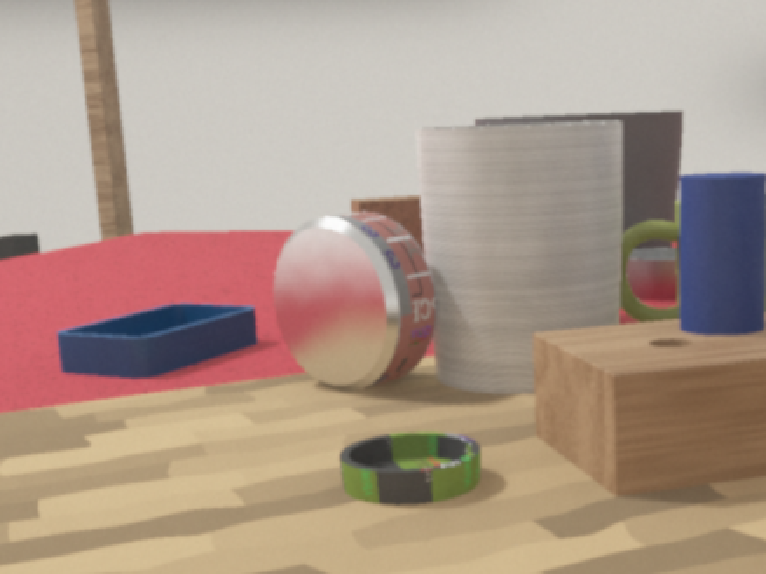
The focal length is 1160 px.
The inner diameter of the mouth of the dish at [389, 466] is 4.4 centimetres.
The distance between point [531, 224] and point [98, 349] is 26.0 centimetres.
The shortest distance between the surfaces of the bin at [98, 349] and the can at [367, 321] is 8.3 centimetres.
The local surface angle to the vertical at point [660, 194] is 6 deg.
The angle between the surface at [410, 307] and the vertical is 1 deg.
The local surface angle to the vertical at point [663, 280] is 9 deg.
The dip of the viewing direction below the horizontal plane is 8 deg.
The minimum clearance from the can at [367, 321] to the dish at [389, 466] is 10.2 centimetres.
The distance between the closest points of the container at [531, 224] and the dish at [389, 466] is 11.1 centimetres.
